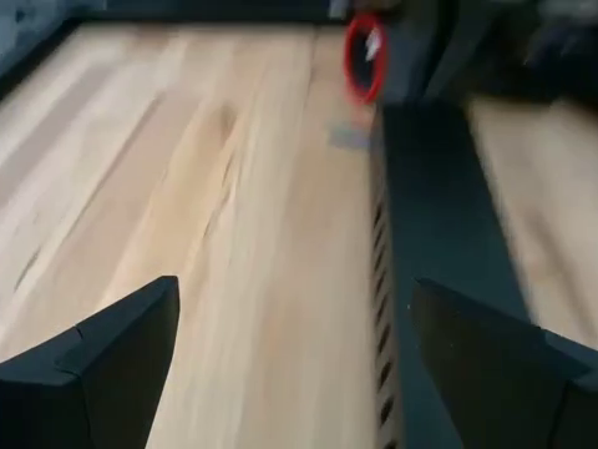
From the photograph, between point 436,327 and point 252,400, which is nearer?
point 436,327

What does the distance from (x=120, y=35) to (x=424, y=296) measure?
47.0 cm

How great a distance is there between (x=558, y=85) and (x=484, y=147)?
0.096m

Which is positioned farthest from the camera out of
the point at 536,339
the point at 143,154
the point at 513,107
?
the point at 513,107

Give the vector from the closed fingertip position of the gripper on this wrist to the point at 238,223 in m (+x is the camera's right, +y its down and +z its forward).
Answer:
(-0.039, -0.020, 0.138)

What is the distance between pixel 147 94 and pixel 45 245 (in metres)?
0.173

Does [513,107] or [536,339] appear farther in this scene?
[513,107]

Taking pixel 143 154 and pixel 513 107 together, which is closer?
pixel 143 154

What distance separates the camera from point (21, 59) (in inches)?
14.35

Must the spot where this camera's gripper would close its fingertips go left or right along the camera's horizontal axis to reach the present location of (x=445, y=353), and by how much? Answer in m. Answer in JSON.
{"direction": "right", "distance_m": 0.032}

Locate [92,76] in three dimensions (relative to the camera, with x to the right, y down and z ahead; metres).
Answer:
(-0.201, -0.144, 0.377)

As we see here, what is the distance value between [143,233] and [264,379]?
12.0cm

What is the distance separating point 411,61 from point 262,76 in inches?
5.82

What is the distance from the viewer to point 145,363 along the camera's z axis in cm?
7.8

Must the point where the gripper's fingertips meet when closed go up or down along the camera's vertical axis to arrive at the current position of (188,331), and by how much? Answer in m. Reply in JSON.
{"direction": "down", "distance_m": 0.034}

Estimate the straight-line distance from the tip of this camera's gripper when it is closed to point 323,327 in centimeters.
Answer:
9.9

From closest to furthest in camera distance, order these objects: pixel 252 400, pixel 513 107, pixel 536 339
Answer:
pixel 536 339, pixel 252 400, pixel 513 107

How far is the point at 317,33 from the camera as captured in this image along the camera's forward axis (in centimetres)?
43.0

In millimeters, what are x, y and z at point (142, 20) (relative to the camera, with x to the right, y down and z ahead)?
(-177, -230, 441)

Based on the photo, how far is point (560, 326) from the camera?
20.4 centimetres

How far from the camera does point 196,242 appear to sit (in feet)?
0.785

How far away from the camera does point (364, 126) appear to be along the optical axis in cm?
31.4

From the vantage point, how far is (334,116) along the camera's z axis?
322 mm

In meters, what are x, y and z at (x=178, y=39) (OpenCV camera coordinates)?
(-0.130, -0.200, 0.426)

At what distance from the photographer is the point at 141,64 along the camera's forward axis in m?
0.389

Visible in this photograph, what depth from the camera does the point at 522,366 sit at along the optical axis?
7.1 cm

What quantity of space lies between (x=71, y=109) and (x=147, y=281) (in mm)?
212
